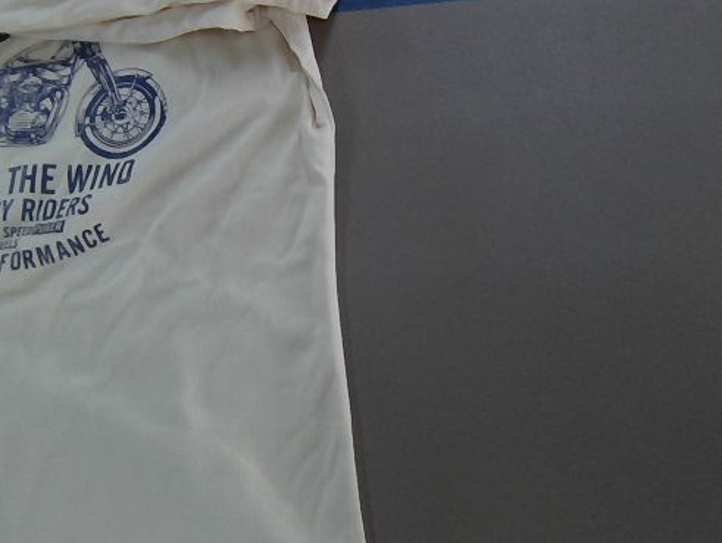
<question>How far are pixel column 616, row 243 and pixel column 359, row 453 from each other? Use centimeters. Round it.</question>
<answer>16 centimeters</answer>
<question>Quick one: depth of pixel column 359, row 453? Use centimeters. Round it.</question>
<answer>32 centimeters</answer>
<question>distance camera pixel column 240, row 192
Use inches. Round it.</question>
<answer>14 inches</answer>
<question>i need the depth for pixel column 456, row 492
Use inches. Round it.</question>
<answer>12 inches</answer>
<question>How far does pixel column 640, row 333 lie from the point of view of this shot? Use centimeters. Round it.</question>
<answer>31 centimeters</answer>
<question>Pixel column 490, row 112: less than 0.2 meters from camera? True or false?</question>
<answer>false</answer>
